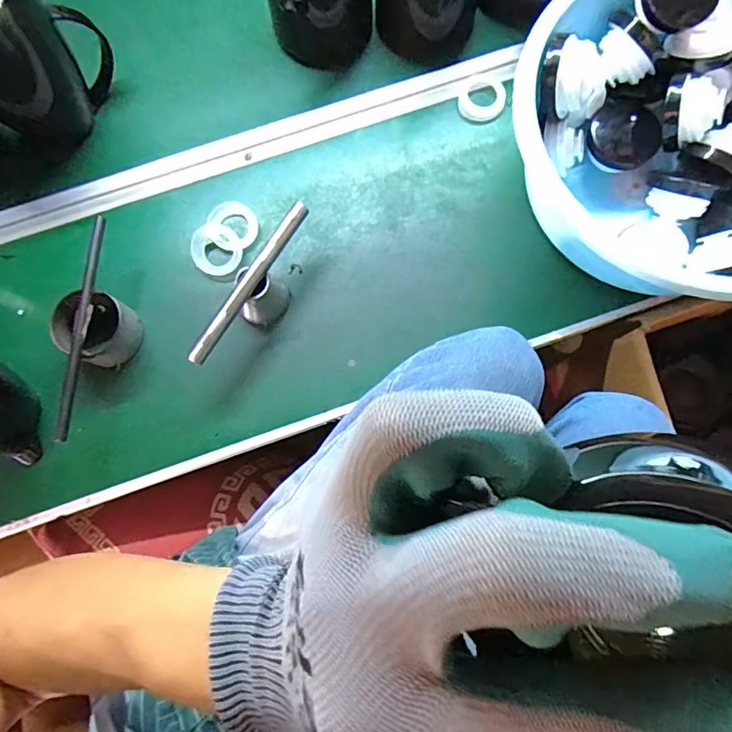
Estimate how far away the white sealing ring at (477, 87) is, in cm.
60.2
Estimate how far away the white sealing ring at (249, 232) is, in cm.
57.4
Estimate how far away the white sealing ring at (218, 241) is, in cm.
56.1
